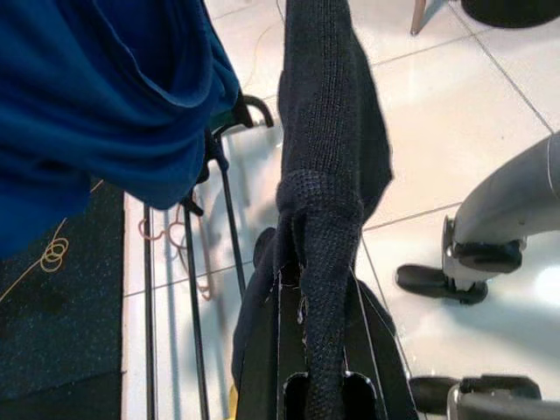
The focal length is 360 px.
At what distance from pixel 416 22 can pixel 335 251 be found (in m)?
1.248

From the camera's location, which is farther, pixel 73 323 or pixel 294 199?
pixel 73 323

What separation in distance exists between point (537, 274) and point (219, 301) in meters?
0.699

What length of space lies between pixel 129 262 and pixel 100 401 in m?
0.327

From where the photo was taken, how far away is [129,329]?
33.77 inches

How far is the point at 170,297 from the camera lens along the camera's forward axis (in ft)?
2.868

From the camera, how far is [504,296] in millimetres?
725

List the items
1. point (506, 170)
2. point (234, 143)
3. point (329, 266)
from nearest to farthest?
point (329, 266) → point (506, 170) → point (234, 143)

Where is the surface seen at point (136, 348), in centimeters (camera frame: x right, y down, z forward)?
(-34.4, 32.9, 83.3)

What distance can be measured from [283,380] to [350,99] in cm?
6.8

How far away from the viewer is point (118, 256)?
0.950 m

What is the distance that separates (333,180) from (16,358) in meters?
1.105

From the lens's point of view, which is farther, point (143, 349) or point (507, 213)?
point (143, 349)

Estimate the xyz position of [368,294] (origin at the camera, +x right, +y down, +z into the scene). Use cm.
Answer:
(2.0, 2.0, 8.2)

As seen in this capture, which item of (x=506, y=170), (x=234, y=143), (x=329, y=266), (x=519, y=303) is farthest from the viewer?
(x=234, y=143)

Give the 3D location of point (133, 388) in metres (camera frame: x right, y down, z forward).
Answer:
(-0.336, 0.403, 0.794)

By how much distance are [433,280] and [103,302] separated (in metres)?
0.794

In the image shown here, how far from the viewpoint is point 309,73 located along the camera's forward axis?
9.8cm

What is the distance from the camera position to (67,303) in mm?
921

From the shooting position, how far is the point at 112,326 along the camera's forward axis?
0.863 metres

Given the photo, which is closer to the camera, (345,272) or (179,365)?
(345,272)

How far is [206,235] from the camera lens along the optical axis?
3.080ft

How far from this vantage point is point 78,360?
84.3 cm
